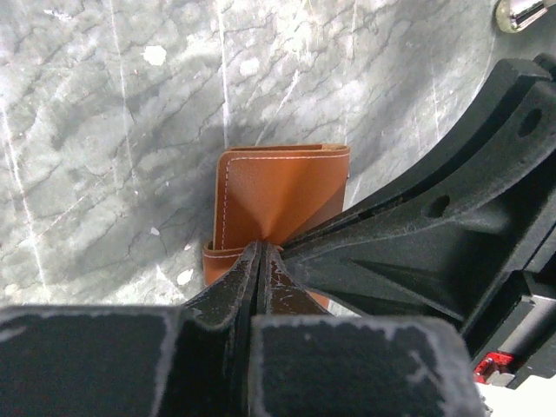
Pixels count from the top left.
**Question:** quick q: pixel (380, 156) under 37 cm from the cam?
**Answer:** Yep

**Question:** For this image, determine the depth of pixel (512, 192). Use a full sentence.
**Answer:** In this image, the depth of pixel (512, 192) is roughly 9.8 cm.

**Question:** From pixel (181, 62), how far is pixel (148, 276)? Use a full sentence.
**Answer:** The direct distance between pixel (181, 62) and pixel (148, 276) works out to 8.9 cm.

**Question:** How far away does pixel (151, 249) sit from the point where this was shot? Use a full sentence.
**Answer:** Pixel (151, 249) has a depth from the camera of 14.4 cm.

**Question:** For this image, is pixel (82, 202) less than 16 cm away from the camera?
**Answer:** Yep

